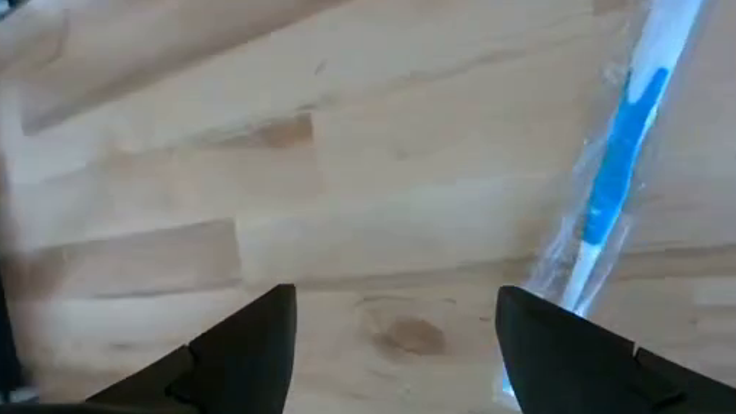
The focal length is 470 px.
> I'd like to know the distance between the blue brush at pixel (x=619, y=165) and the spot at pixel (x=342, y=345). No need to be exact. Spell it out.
fifteen centimetres
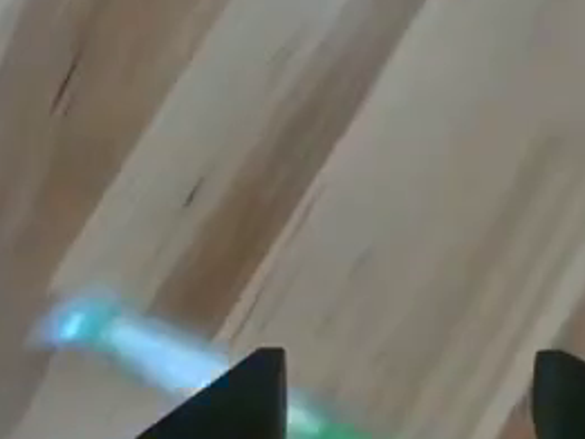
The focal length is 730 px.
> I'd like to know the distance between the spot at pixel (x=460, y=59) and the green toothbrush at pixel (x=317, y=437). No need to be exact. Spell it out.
twelve centimetres
